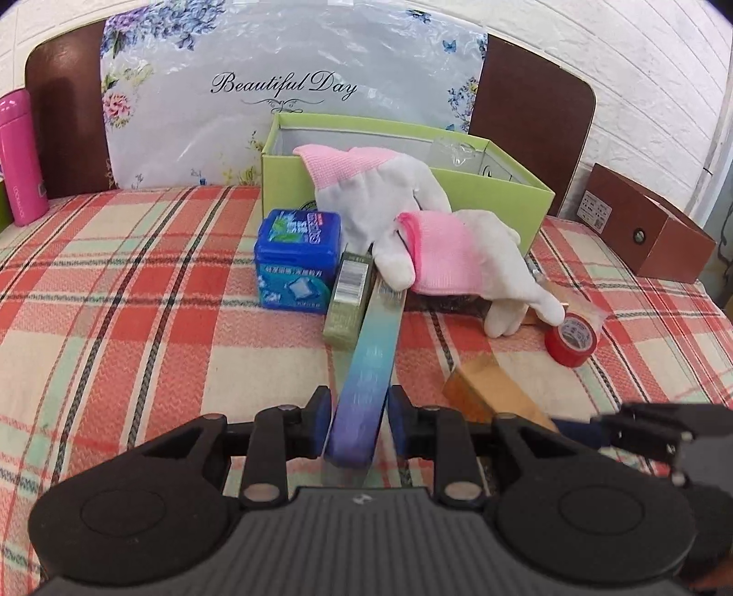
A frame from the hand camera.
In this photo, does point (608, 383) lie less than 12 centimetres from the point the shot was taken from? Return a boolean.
False
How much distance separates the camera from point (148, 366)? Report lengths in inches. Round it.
Close to 7 inches.
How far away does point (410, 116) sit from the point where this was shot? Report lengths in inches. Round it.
The camera is 15 inches from point (410, 116).
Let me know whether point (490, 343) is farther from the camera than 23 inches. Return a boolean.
False
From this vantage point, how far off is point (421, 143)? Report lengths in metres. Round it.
Around 0.38 metres.
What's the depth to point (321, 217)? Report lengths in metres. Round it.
Maybe 0.23 metres.
